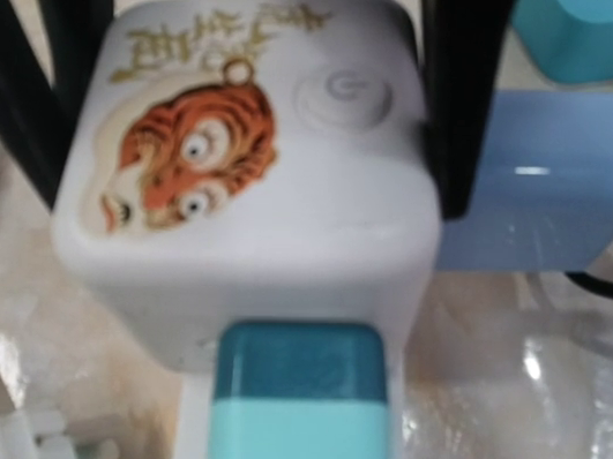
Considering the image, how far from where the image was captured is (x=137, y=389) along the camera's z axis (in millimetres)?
155

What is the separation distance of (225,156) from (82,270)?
25 mm

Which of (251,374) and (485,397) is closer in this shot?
(251,374)

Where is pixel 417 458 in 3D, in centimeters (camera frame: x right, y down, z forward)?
(2.9, 5.9, 14.5)

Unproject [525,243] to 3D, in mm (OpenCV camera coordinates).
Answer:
(46, 3, 119)

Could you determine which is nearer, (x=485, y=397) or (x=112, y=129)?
(x=112, y=129)

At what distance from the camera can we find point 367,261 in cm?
7.6

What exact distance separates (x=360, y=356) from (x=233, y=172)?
0.033m

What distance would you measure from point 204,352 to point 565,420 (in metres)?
0.103

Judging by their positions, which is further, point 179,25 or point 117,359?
point 117,359

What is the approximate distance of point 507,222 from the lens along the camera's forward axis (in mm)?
113

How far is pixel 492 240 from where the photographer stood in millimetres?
119

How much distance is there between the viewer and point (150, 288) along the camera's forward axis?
7.9cm

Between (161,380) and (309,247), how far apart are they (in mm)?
99

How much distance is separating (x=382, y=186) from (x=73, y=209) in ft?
0.141

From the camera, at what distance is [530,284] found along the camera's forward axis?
0.169m

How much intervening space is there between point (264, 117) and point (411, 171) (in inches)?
0.89

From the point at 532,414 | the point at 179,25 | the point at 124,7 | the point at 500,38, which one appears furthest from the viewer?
the point at 124,7

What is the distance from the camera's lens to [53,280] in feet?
0.568

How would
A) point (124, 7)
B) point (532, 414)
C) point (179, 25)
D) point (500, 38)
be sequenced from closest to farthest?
point (500, 38) → point (179, 25) → point (532, 414) → point (124, 7)

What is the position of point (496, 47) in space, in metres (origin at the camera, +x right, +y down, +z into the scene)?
(0.023, -0.022, 0.068)

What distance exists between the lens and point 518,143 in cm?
10.7

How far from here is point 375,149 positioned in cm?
8.2
